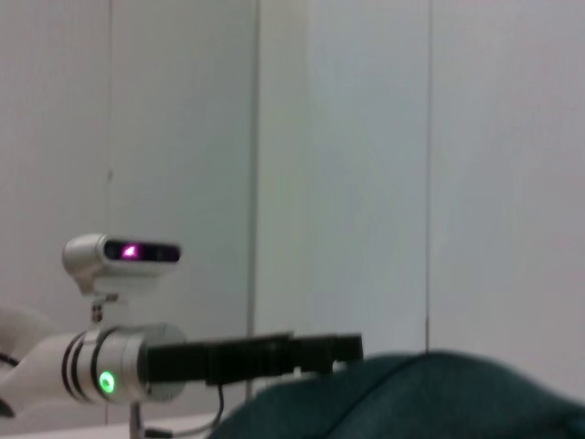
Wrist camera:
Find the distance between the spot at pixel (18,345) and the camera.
Its depth is about 43.5 centimeters.
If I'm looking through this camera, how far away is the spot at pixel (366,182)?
Around 88.2 centimeters.
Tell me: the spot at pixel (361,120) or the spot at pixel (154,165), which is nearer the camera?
Going with the spot at pixel (361,120).
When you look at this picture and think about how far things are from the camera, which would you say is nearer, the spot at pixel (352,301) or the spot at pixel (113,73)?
The closer one is the spot at pixel (352,301).
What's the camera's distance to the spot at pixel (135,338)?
Its depth is about 36.2 centimeters.
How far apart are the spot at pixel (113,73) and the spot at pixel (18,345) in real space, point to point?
98.0 centimeters or so.
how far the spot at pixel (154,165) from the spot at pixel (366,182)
Around 65.4 centimeters.
